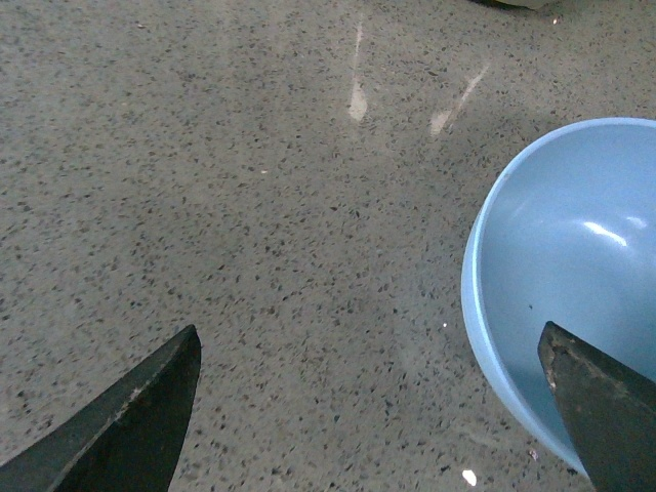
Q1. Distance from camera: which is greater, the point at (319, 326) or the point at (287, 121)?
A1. The point at (287, 121) is the more distant one.

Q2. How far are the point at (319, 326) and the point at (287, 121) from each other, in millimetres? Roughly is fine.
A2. roughly 106 millimetres

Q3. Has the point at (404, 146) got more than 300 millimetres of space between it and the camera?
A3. no

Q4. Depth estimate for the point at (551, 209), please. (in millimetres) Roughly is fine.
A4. It's about 184 millimetres away.

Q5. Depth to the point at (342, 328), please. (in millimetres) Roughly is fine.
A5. That's 177 millimetres.

